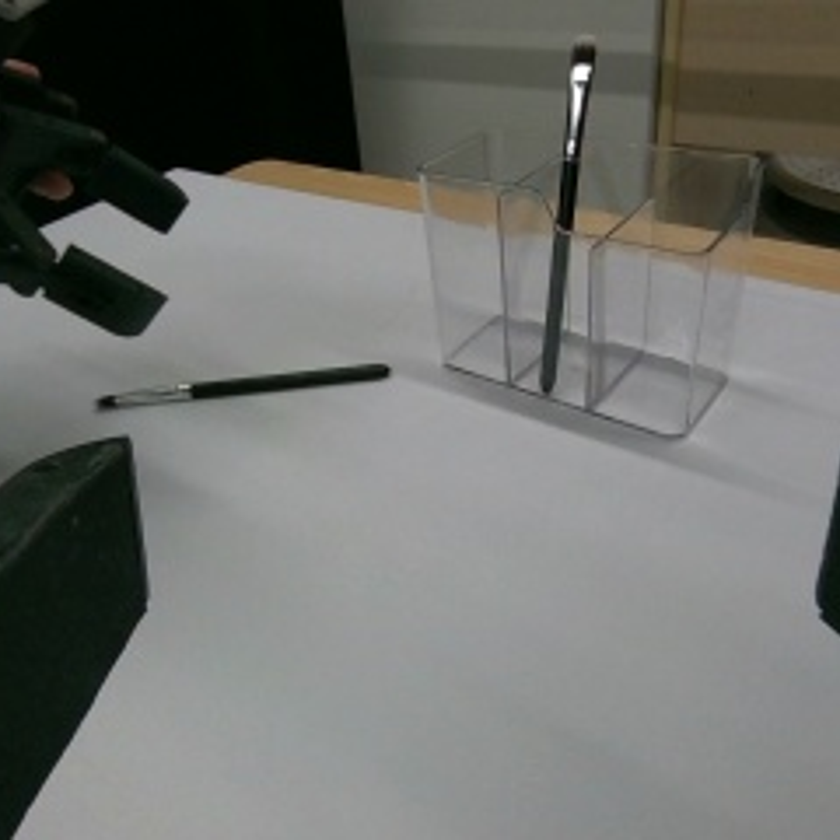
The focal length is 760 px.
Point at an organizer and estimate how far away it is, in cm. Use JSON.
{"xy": [666, 201], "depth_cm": 32.2}
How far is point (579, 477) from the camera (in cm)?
30.9
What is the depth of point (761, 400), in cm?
33.3
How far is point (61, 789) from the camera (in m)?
0.23
